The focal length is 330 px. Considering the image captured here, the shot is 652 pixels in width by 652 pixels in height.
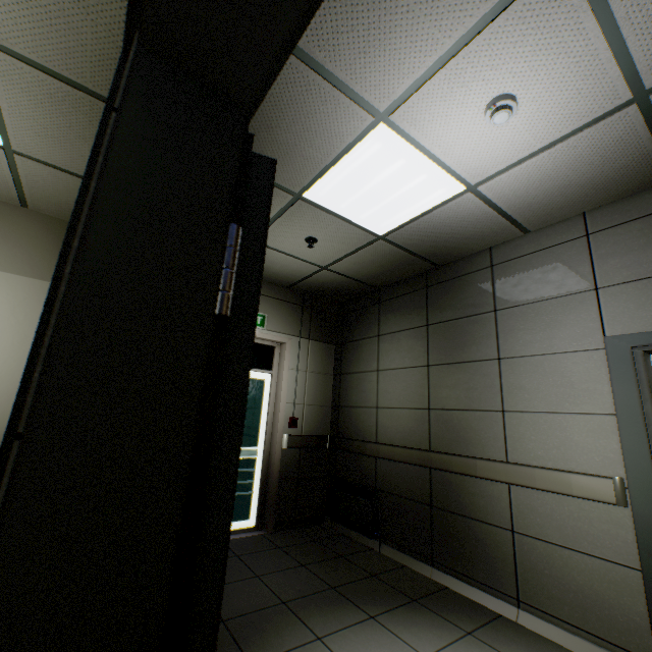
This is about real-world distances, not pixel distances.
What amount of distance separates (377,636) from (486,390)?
7.06 ft

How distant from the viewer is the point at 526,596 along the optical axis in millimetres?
2578

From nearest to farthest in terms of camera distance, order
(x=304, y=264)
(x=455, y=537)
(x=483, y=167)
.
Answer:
1. (x=483, y=167)
2. (x=455, y=537)
3. (x=304, y=264)

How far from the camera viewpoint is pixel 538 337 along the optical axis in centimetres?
289

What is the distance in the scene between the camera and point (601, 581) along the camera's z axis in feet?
7.39

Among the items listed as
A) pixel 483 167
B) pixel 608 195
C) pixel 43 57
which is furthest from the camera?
pixel 608 195

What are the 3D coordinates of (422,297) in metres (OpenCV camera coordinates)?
(1.20, -0.35, 4.05)

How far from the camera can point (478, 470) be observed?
3.03 metres

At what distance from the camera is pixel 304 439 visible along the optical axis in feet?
15.2

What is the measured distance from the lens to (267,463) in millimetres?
4434

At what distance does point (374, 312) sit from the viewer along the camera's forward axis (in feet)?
15.5

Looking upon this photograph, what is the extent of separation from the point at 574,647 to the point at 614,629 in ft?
1.07

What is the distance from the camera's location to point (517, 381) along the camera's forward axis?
9.71 ft

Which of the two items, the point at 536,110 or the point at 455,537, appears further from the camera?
the point at 455,537

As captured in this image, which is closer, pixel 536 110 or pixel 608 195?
pixel 536 110

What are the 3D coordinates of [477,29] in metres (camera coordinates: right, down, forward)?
(0.72, -1.42, 1.56)

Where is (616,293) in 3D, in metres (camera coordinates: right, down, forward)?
(2.24, -0.25, 2.51)

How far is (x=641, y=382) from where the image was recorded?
229cm

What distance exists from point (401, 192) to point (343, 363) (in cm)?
292

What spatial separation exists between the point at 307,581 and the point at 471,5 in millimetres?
4164

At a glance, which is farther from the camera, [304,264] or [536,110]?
[304,264]

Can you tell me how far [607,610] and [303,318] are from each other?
13.7 feet

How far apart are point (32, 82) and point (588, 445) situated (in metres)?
4.46
